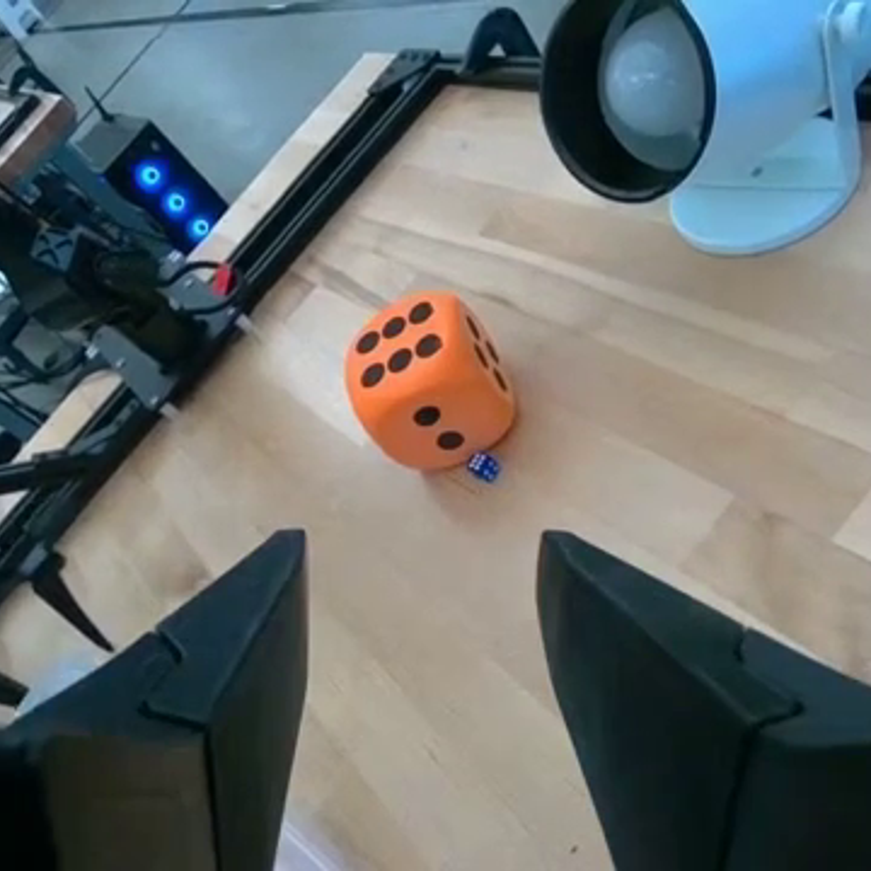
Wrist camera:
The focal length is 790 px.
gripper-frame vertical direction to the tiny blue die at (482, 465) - down
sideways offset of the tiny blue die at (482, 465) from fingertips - right by 0.063 meters
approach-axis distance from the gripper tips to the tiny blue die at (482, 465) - 0.345 meters
